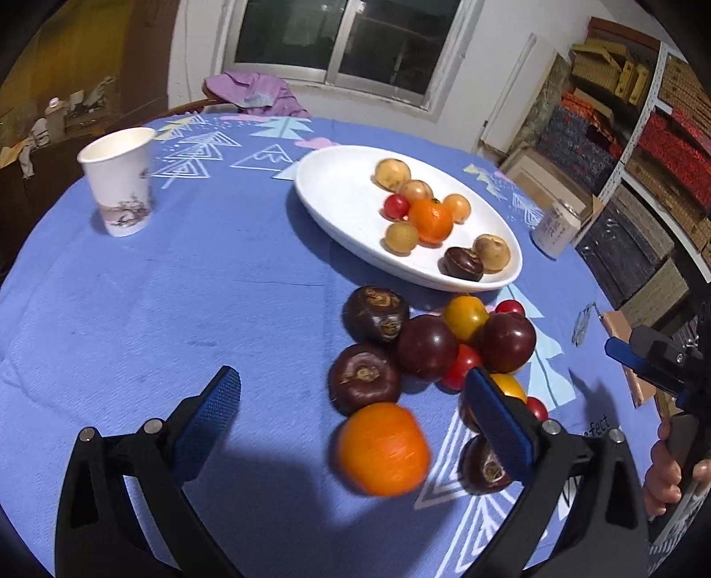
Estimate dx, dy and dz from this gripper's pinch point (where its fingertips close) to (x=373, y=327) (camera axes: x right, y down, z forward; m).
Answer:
(0.014, -0.014, 0.037)

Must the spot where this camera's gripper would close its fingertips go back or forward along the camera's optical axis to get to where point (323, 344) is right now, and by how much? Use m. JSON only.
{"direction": "forward", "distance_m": 0.041}

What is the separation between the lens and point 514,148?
1.246 meters

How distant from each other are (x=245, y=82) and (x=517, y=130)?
4.810 feet

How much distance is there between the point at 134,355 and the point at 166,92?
1406mm

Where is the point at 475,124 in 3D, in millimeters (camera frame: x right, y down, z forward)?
(696, -948, 1207)

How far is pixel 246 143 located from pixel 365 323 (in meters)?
0.337

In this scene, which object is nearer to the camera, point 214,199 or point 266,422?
point 266,422

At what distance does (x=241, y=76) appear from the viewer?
73.7 cm

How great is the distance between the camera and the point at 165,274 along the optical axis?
0.554 feet

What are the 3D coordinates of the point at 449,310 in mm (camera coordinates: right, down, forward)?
(71, 12, 189)

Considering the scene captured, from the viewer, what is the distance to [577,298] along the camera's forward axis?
313 mm

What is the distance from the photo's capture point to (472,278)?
215mm

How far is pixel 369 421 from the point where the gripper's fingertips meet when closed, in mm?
31

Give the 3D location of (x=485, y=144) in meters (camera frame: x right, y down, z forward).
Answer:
(0.779, -0.858, 1.275)

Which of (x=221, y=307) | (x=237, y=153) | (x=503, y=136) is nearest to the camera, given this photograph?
(x=221, y=307)

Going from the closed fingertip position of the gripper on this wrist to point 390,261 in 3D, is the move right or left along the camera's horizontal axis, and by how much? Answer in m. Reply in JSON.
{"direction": "right", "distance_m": 0.027}

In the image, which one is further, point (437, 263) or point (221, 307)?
point (437, 263)

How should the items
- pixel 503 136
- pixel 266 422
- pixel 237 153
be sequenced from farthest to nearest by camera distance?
pixel 503 136 → pixel 237 153 → pixel 266 422

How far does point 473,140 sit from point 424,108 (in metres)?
0.341

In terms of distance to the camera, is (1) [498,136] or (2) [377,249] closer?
(2) [377,249]

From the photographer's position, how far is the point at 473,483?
11.8 cm

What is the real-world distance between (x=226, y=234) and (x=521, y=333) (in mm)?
234

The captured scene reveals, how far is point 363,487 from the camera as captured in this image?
3.88 inches

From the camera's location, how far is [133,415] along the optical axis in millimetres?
104

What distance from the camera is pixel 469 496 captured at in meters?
0.122

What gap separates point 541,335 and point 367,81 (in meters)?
1.431
